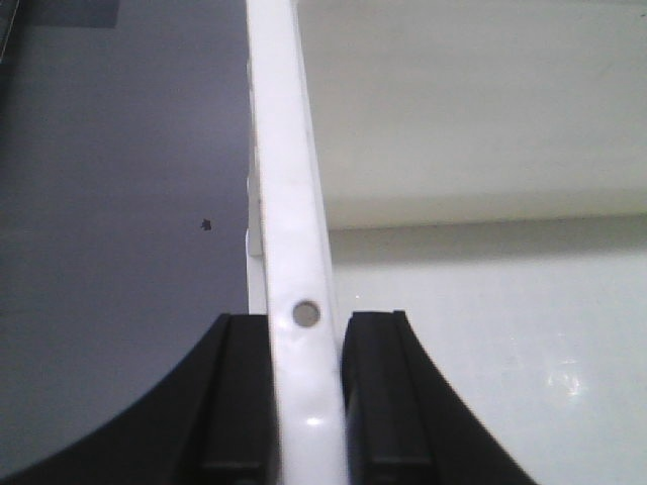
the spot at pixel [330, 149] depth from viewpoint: 311 millimetres
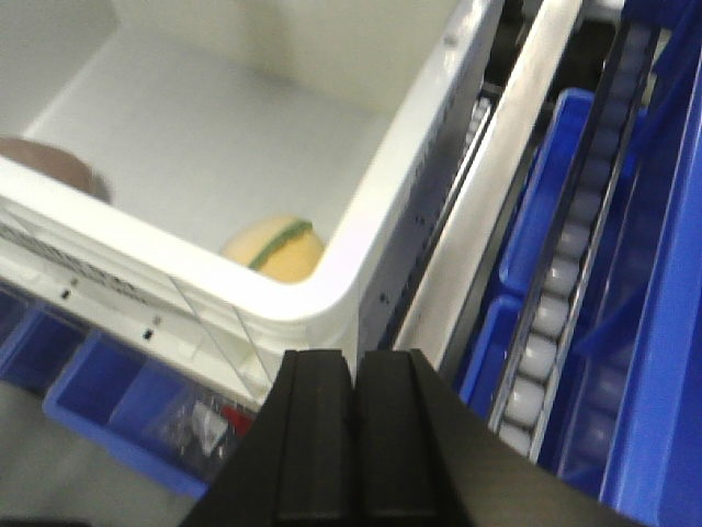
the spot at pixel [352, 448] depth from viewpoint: 85 millimetres
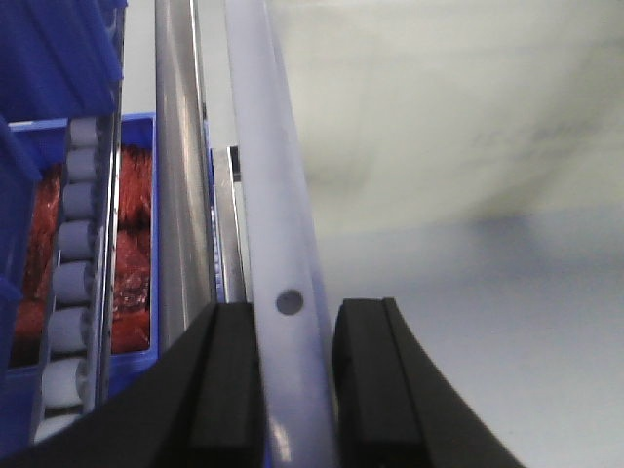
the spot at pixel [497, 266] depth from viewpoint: 354 millimetres
